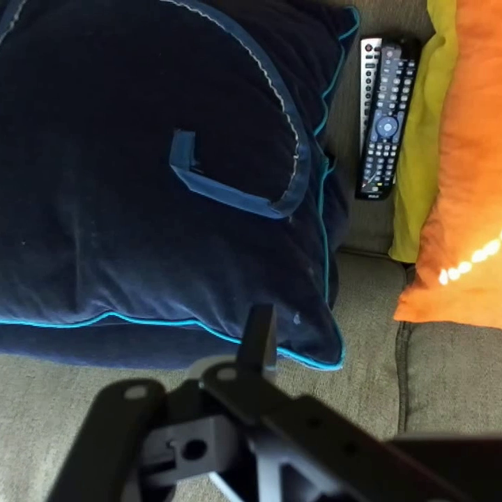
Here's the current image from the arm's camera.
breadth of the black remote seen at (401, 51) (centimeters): 5
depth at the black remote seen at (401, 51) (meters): 0.59
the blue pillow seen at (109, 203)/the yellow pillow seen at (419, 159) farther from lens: yellow pillow
